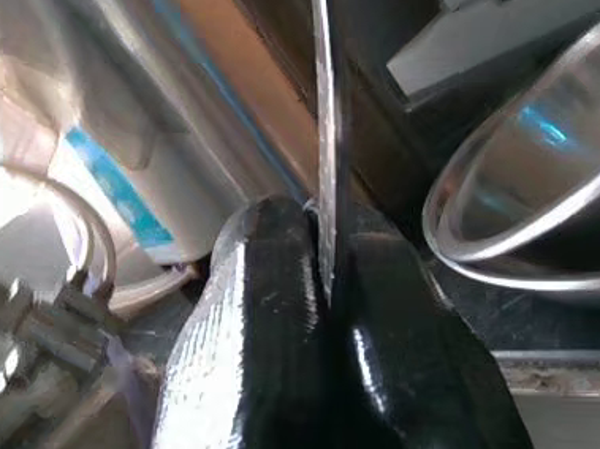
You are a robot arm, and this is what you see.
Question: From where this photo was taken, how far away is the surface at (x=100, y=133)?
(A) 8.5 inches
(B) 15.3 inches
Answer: (B)

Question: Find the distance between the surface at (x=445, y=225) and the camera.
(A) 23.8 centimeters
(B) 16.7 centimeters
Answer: (A)

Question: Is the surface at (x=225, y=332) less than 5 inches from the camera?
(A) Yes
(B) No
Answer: (A)

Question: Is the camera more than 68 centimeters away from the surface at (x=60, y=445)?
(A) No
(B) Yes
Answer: (A)

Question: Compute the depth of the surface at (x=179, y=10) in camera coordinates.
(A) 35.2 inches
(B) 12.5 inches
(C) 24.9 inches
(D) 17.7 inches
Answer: (B)

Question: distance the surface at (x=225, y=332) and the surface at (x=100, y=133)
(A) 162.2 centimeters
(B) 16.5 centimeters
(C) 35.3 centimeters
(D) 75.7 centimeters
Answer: (C)

